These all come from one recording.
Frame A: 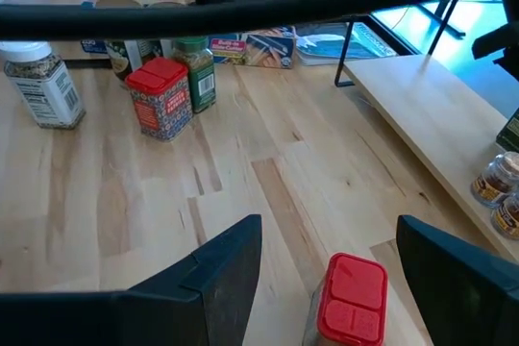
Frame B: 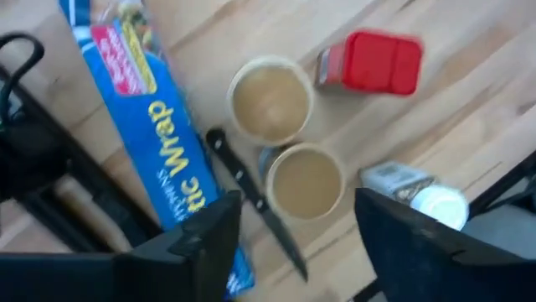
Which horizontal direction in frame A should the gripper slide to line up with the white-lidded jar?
left
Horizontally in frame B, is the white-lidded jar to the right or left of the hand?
right
